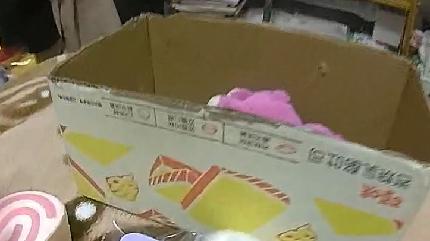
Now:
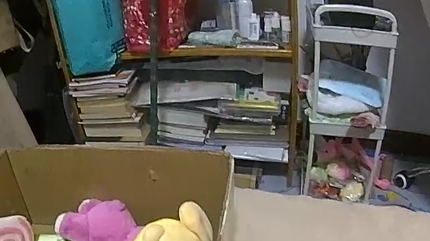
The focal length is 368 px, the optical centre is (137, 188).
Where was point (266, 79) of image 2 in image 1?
[377, 28]
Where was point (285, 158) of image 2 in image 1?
hidden
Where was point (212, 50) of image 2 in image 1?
out of view
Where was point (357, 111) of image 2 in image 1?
out of view
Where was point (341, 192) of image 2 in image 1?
out of view
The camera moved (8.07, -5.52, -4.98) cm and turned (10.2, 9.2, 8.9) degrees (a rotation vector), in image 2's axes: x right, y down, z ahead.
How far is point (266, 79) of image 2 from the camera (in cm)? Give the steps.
In image 1: (377, 28)
Lens distortion: too large to triangulate
Depth by eye ≈ 98.5 cm
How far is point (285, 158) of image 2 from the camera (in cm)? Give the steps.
In image 1: hidden, so can't triangulate
Depth by eye ≈ 101.8 cm
